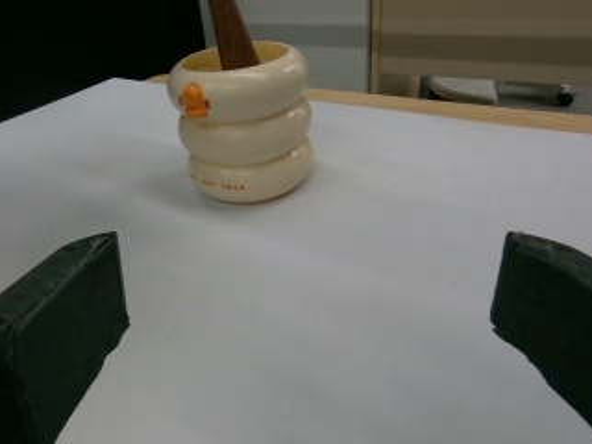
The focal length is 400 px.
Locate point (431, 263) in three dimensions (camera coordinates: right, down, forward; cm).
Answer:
(8.0, 2.5, 24.2)

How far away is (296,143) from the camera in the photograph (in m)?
0.30

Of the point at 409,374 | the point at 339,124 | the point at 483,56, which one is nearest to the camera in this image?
the point at 409,374

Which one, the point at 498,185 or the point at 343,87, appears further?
the point at 343,87

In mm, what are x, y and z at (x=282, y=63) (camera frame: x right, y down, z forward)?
(-10, -105, 266)

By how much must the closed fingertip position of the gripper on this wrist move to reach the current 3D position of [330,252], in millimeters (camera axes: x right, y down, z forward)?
(19, 13, 144)

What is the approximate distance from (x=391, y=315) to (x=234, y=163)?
148mm

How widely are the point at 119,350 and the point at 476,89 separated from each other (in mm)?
1966

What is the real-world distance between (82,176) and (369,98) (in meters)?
0.34

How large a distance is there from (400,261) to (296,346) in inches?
3.38

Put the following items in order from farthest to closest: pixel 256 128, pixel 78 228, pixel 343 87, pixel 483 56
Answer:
pixel 343 87 > pixel 483 56 > pixel 78 228 > pixel 256 128

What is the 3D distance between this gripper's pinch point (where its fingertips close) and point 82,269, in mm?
58

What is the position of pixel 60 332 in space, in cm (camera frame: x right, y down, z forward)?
(-4.0, 1.9, 6.6)

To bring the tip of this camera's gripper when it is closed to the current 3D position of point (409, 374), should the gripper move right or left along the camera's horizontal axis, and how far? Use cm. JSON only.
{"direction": "right", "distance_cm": 5.0}

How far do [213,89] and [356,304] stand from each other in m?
0.16

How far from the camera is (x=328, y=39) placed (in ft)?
4.89

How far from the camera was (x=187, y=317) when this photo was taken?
221mm

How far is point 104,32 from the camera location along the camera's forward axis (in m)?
1.10

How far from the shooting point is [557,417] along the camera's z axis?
6.56 inches

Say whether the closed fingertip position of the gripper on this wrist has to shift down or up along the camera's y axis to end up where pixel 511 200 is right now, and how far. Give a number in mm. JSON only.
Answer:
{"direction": "up", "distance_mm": 21}

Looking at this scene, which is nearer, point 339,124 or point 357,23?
point 339,124

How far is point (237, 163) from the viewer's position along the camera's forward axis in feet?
0.93

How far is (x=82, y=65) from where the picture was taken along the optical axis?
106.7 cm

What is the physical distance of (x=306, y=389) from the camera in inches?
7.18

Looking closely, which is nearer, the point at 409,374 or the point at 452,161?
the point at 409,374

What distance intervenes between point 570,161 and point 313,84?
1398 millimetres

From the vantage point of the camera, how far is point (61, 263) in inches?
2.87
